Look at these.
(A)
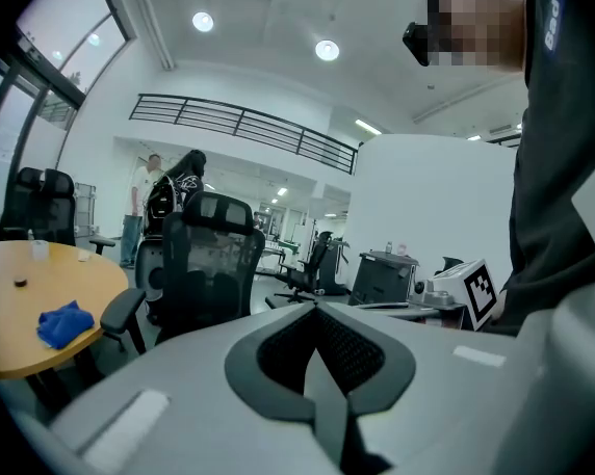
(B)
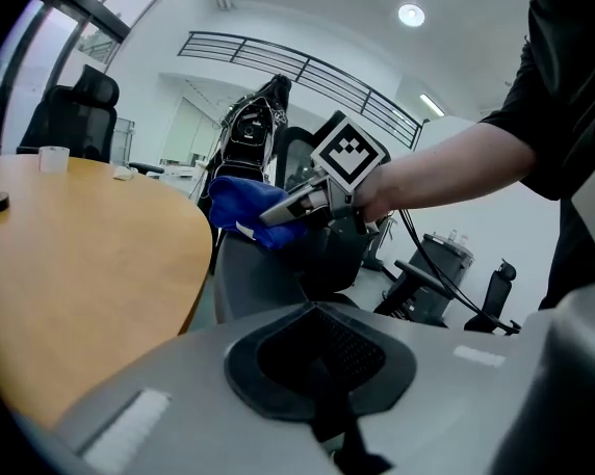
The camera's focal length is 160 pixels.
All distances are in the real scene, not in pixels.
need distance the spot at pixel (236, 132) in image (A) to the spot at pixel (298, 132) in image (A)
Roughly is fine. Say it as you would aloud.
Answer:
one hundred forty-seven centimetres
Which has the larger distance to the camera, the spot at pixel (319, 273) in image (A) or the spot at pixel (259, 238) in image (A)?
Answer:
the spot at pixel (319, 273) in image (A)
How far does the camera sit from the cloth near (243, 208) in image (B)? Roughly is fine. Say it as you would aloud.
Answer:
twenty-two centimetres
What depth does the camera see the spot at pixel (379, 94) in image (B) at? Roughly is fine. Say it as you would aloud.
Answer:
two hundred thirty-seven centimetres
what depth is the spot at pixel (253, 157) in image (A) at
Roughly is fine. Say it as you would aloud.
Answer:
three hundred seven centimetres
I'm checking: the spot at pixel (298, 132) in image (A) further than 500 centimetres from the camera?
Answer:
no
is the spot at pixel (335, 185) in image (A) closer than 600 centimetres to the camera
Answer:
yes
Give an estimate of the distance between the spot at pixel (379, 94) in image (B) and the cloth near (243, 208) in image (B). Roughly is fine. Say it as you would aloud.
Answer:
four hundred twenty-one centimetres
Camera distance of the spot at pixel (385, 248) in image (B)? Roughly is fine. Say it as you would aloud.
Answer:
two hundred seventy-five centimetres
